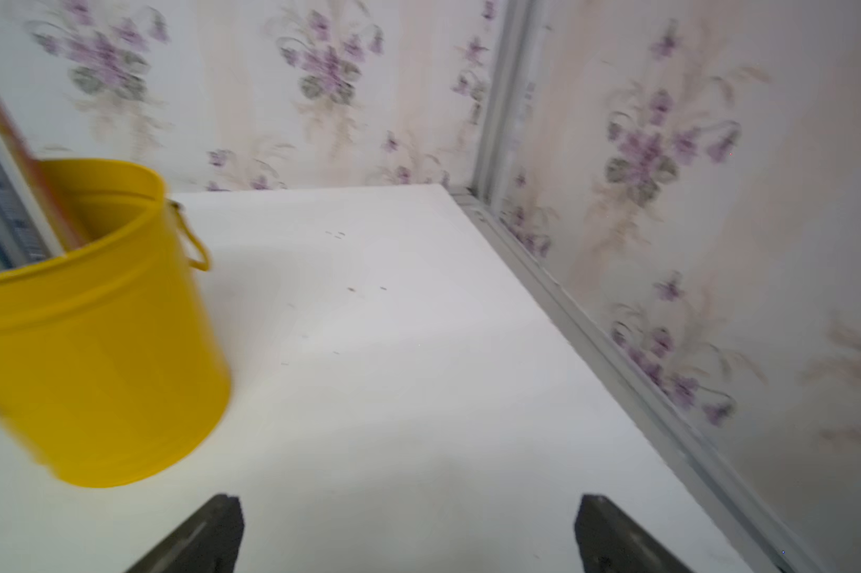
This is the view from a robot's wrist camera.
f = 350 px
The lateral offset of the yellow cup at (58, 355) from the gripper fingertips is 14 cm left.
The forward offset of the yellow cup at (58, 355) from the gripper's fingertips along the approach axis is 6 cm.
